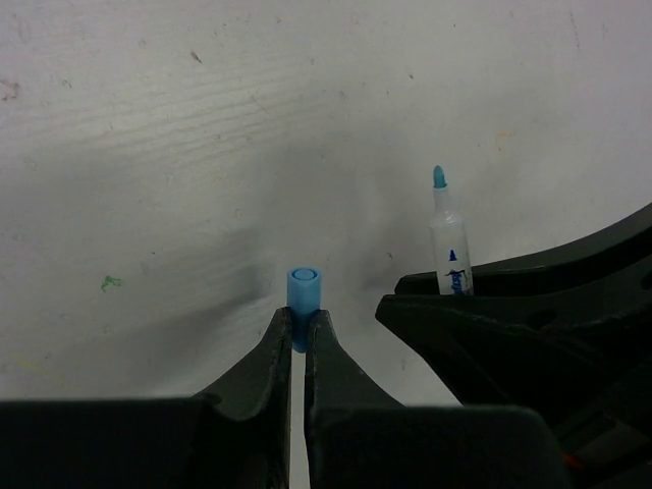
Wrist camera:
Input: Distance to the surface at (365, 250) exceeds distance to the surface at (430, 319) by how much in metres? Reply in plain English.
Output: That's about 0.045 m.
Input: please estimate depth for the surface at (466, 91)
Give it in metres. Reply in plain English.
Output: It's about 0.223 m away.
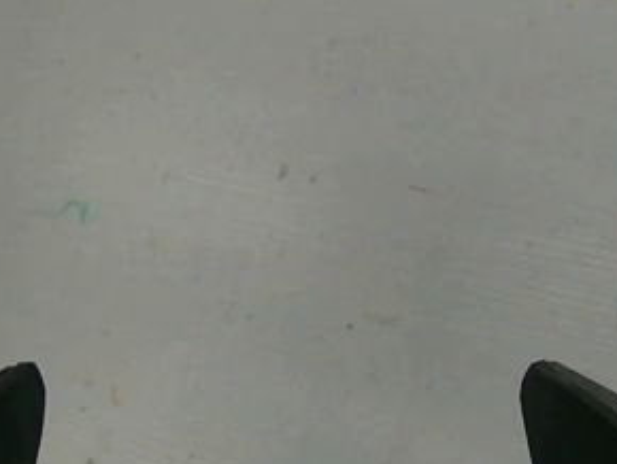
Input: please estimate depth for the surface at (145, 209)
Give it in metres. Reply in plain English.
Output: It's about 0.400 m away.
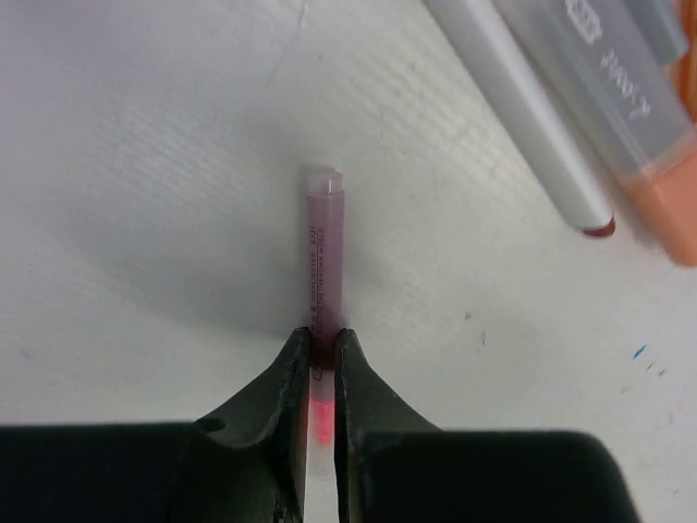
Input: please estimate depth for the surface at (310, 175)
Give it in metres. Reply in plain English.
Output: It's about 0.127 m away.
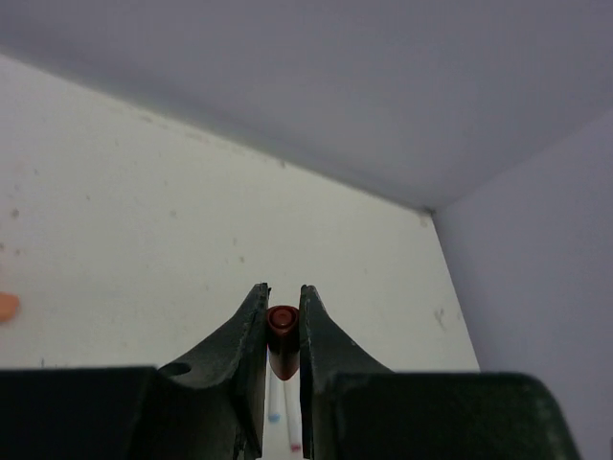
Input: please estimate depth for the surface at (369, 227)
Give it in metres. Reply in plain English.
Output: It's about 0.725 m away.
